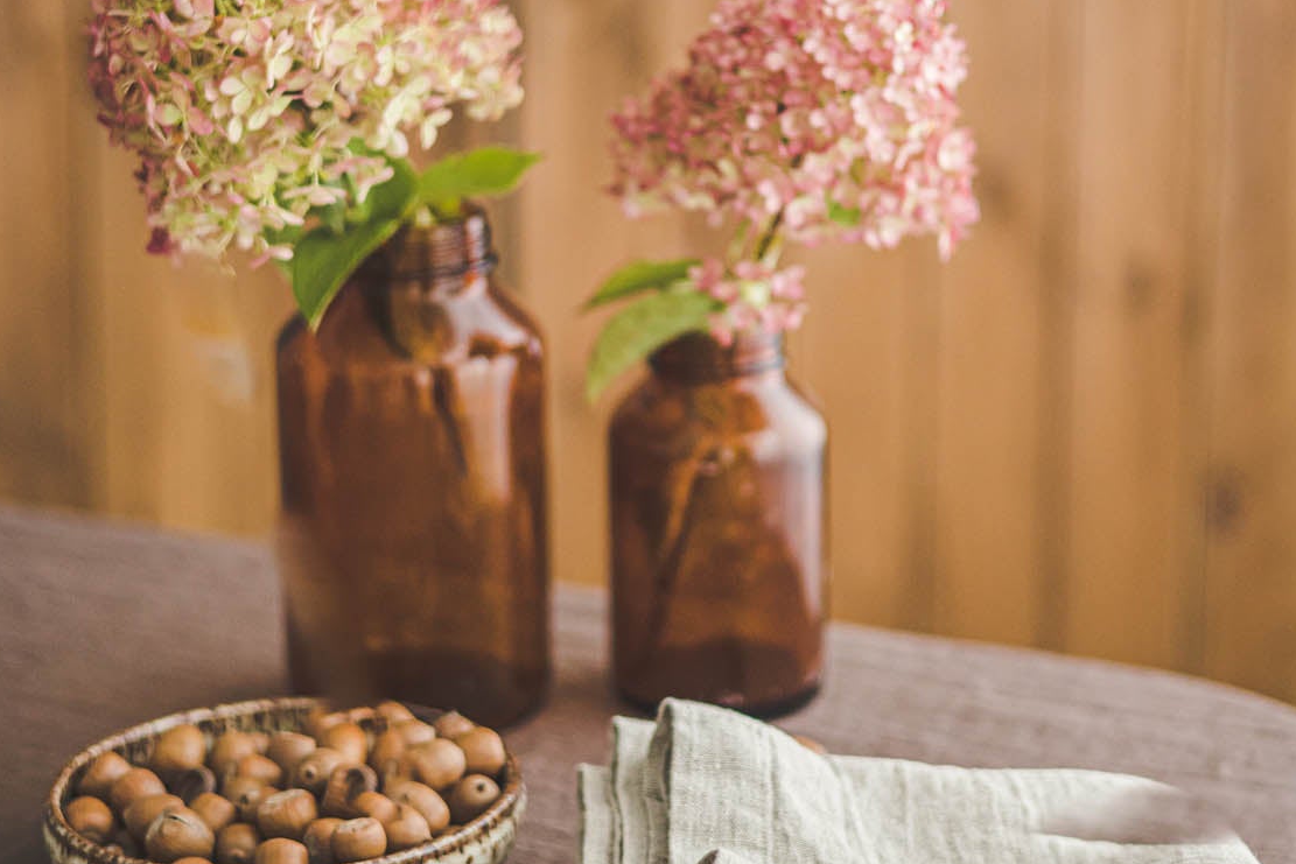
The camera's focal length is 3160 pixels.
1. Determine the distance from the hydrangea flower cluster at pixel [273, 58] to the point at [328, 560].
A: 72.1 cm B: 18.9 cm C: 9.7 cm D: 36.9 cm
B
2. From the point at [522, 445], how far is the point at [777, 693]?
A: 7.7 cm B: 12.9 cm
B
3. So is the hydrangea flower cluster at pixel [273, 58] further from the camera than 230 cm, would you say?
A: Yes B: No
B
4. Can you tell how far the point at [452, 575] is from the camera?
A: 111.0 cm B: 159.4 cm C: 77.3 cm
A
5. the camera and the point at [328, 560] more than 60 cm apart?
A: No B: Yes
B
6. Tell me how far into the scene the point at [522, 445] sits, measured from the camera.
A: 67.4 cm B: 111.5 cm
B
